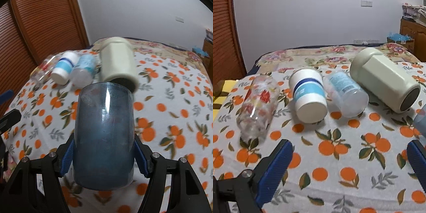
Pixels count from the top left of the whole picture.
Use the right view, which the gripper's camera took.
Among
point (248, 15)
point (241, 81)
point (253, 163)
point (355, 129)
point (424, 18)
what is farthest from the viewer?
point (248, 15)

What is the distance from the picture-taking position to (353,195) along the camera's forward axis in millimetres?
162

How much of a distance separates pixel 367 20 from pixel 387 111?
213.3cm

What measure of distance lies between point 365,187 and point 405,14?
2.471 metres

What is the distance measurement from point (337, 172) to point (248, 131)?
0.155m

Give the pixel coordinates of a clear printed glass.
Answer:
[258,105]

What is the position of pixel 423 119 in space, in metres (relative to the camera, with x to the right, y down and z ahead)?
(0.127, 0.017, 0.157)

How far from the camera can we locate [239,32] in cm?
186.6

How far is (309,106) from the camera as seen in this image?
0.237m

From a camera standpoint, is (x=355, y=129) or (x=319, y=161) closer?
(x=319, y=161)

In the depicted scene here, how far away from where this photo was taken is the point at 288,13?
5.891 ft

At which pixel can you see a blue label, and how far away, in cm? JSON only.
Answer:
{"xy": [341, 82], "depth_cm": 26.4}

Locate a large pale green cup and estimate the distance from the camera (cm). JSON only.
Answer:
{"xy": [384, 78], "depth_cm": 24.8}

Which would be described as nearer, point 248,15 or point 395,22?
point 248,15

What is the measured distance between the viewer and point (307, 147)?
0.228m

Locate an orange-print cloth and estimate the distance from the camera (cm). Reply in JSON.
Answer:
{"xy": [342, 183], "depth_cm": 17.7}

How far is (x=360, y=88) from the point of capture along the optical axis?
0.251 m

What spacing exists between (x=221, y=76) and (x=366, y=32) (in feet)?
6.553

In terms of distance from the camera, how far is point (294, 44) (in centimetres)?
208.7

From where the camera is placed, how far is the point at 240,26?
1811 mm

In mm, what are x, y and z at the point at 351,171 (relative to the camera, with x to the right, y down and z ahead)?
(40, 87, 189)
